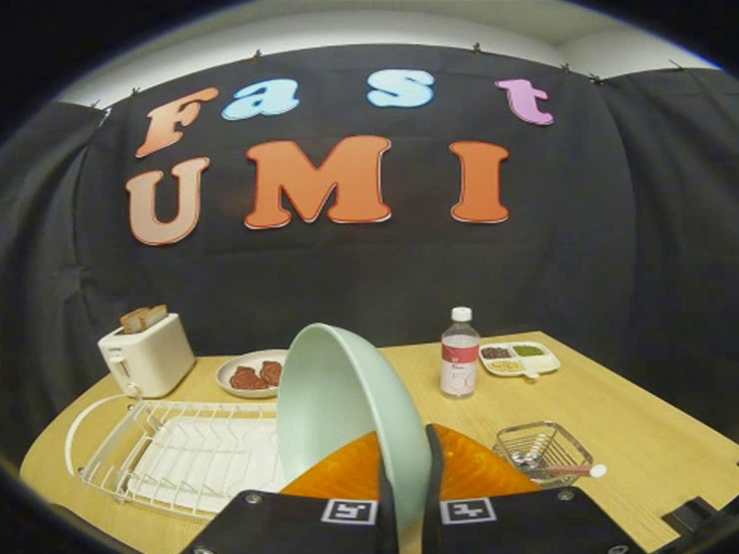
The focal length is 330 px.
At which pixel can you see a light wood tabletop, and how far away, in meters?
[631,423], 0.317 meters

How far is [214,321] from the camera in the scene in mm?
776

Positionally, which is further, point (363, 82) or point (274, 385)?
point (363, 82)

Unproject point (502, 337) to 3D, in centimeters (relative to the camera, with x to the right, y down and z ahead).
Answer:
(32.0, 16.1, 72.5)

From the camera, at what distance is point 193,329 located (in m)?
0.78

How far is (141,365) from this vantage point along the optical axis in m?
0.47

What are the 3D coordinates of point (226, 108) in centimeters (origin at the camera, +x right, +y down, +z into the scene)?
(-37.7, -51.6, 67.8)

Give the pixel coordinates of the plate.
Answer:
[343,409]

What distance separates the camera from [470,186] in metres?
0.72

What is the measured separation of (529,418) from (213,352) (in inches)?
30.57

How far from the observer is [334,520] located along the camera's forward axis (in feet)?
0.19

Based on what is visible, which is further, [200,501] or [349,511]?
[200,501]

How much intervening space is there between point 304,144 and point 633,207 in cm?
93.9

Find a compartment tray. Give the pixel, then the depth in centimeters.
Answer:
[519,359], 57.3 centimeters

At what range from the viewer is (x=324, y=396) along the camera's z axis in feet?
0.73

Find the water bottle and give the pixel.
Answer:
[460, 353]

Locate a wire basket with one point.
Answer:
(542, 450)

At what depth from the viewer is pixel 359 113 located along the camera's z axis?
2.267ft

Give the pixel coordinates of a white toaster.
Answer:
[145,353]

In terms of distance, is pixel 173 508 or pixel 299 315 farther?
pixel 299 315

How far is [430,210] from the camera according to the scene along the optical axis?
2.410ft

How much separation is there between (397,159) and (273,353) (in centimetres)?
58.0

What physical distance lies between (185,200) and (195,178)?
6.8 cm
